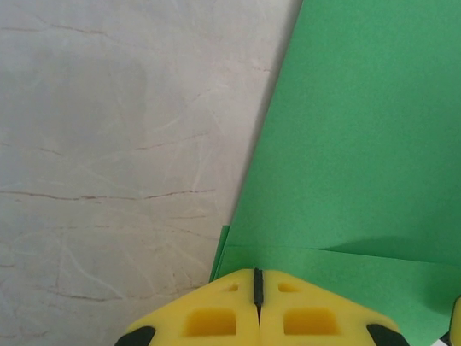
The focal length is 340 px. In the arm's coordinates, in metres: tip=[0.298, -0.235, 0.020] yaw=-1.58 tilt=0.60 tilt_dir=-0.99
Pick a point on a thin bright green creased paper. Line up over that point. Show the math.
Thin bright green creased paper: pixel (376, 197)
Going straight down, the gripper lands at: (254, 285)
Gap right in the image ≈ 0.046 m
Gap up in the image ≈ 0.019 m
Image right, in the arm's axes = (cos(yaw), sin(yaw)) = (cos(-1.58), sin(-1.58)) = (-0.009, -1.000)
Image up, in the arm's axes = (-sin(yaw), cos(yaw)) = (1.000, -0.009)
Move = gap right * image right + gap up * image up = 0.046 * (-0.009, -1.000) + 0.019 * (1.000, -0.009) = (0.019, -0.046) m
Target = tip + move = (0.298, -0.235) + (0.019, -0.046) = (0.317, -0.281) m
Length of the move = sqrt(0.019^2 + (-0.046)^2) = 0.050 m
Lined up before the move (within 0.02 m)? 0.050 >= 0.02, so no
